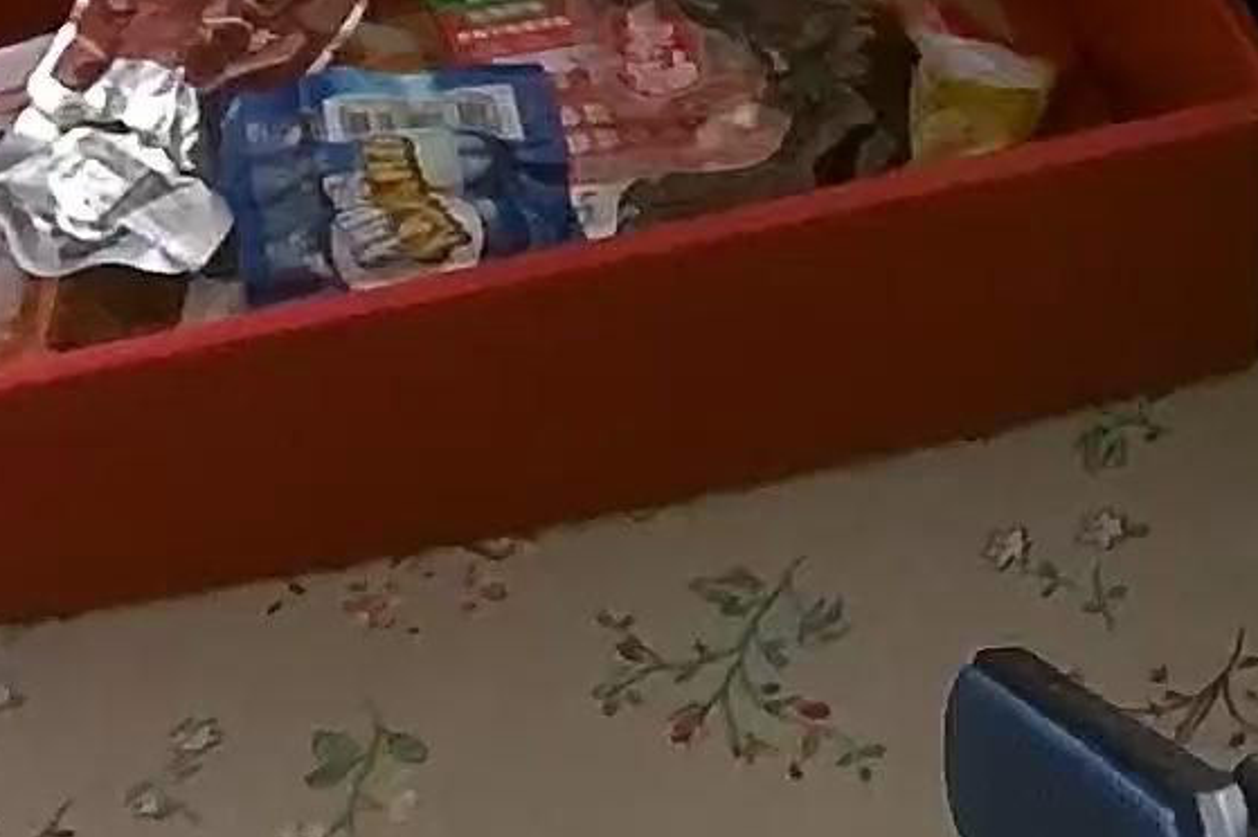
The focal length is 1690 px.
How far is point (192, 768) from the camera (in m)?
0.295
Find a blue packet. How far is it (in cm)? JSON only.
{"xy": [361, 183], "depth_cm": 32.4}
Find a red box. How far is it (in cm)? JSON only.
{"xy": [1085, 264], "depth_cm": 26.9}
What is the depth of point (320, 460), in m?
0.292
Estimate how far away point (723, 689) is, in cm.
28.1
